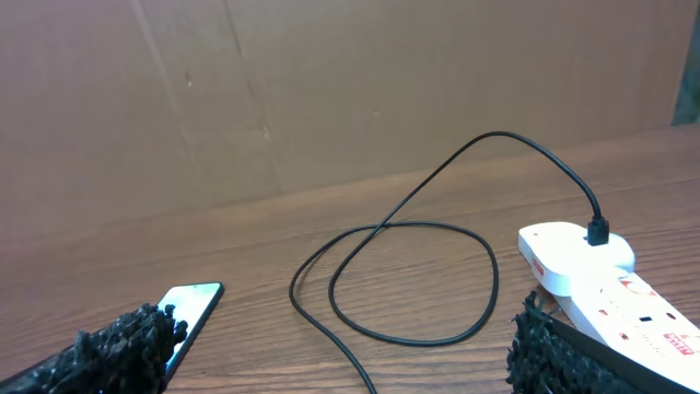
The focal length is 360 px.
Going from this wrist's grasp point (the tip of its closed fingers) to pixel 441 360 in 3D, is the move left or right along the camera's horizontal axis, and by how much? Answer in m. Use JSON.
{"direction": "right", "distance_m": 0.077}

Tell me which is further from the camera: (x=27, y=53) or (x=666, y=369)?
(x=27, y=53)

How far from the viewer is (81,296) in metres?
0.49

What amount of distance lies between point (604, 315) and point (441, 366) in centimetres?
12.7

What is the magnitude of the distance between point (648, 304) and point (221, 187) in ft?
2.03

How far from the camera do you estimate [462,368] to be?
0.28 metres

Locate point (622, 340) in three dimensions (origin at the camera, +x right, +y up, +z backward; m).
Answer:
(0.190, -0.100, -0.242)

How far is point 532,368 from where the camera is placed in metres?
0.09

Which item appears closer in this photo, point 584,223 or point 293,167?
point 584,223

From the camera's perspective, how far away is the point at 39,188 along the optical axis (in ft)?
2.25

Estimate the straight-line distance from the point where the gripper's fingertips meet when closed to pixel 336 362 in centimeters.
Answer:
23.8

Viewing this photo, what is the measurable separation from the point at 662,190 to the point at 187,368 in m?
0.56

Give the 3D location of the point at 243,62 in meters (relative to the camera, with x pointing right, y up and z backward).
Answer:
(-0.166, 0.212, -0.567)

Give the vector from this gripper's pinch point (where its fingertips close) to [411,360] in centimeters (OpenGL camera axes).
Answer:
(5.4, -10.2, -19.7)

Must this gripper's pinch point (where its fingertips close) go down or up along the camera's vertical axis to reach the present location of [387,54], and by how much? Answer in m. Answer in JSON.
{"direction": "up", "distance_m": 0.254}

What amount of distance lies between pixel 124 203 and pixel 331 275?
507mm

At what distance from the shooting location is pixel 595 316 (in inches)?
10.36

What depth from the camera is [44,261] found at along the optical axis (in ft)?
2.02

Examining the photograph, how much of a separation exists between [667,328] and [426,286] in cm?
18.6

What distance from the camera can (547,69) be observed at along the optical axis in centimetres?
54.7

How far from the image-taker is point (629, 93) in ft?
1.82

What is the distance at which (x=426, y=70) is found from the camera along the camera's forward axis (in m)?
0.56

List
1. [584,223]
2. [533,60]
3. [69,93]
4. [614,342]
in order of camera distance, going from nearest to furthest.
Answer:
[614,342] < [584,223] < [533,60] < [69,93]

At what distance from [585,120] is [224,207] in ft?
2.11

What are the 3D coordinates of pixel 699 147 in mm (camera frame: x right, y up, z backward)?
(497, 68, -497)

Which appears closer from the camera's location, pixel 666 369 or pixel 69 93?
pixel 666 369

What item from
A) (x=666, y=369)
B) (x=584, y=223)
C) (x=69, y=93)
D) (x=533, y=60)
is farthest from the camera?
(x=69, y=93)
